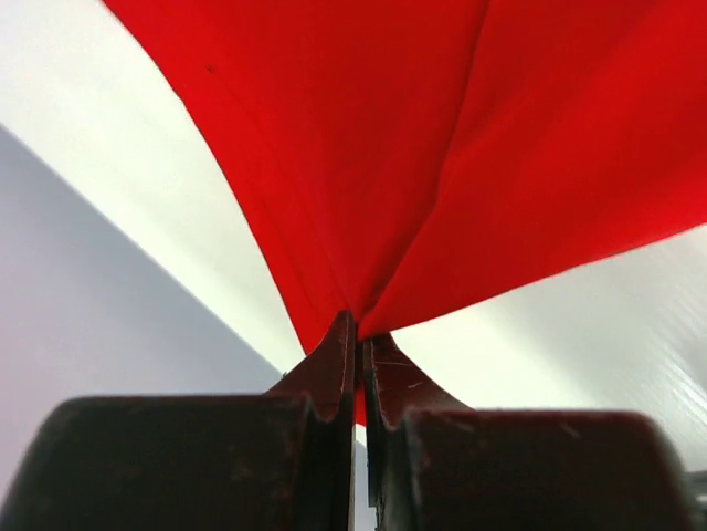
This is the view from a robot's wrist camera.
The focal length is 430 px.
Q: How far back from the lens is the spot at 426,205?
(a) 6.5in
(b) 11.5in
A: a
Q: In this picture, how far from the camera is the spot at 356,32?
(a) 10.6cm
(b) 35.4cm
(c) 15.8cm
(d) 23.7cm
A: c
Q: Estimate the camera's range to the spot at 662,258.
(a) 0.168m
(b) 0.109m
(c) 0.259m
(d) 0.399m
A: a
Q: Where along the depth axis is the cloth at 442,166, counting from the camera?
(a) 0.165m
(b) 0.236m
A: a
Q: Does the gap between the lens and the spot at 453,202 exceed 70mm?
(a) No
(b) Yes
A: b
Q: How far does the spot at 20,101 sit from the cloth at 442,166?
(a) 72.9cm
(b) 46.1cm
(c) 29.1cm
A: c
